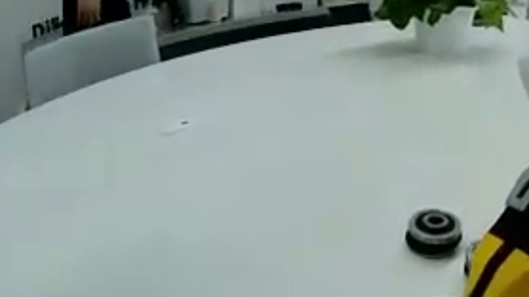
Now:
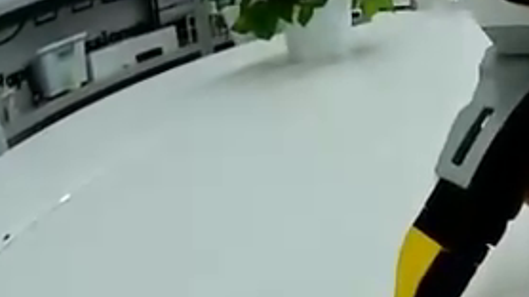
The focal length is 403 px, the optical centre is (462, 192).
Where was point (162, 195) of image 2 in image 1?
[312, 123]
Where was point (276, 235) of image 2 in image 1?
[382, 159]
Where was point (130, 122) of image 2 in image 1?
[281, 68]
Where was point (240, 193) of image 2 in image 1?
[365, 134]
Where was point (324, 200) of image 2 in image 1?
[414, 149]
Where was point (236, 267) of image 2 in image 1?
[356, 168]
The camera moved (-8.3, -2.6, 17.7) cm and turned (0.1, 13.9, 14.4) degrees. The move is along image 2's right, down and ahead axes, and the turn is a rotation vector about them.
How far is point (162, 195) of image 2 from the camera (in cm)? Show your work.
Same point in image 1: (312, 123)
Lens distortion: too large to triangulate
Depth by eye ≈ 27.1 cm
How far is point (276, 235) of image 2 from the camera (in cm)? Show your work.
Same point in image 1: (382, 159)
Lens distortion: too large to triangulate
Depth by eye ≈ 22.9 cm
